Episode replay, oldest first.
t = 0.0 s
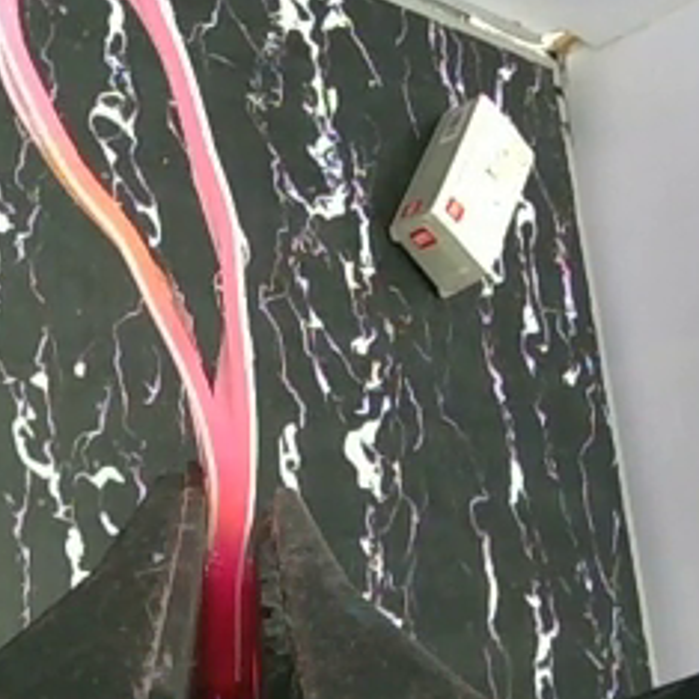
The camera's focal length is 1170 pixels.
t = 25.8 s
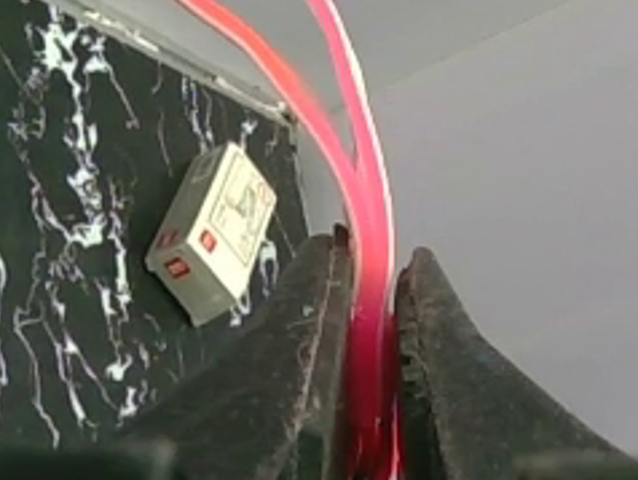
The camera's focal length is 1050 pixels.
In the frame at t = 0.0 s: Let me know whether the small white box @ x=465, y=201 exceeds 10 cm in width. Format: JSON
{"result": false}
